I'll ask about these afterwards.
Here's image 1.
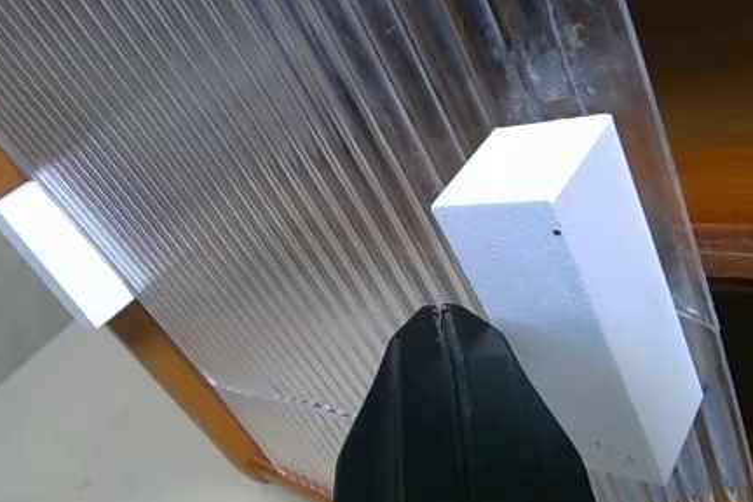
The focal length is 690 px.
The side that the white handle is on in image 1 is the right.
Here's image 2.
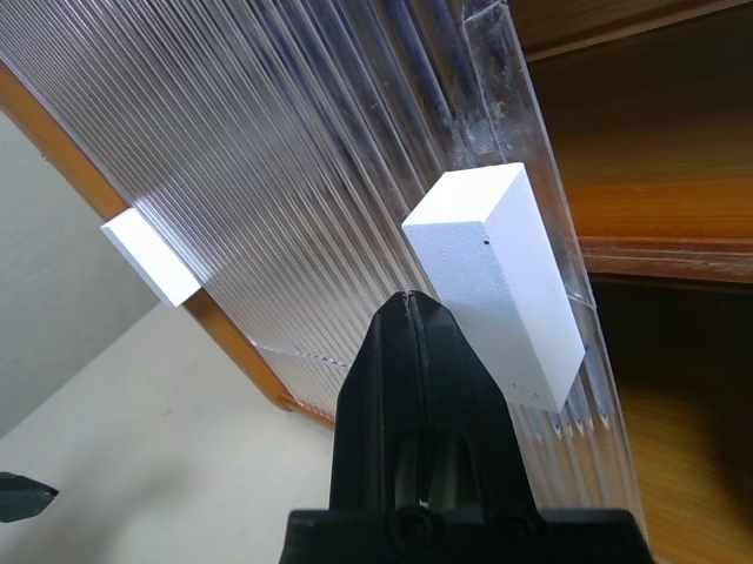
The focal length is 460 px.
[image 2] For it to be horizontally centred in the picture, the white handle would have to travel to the left.
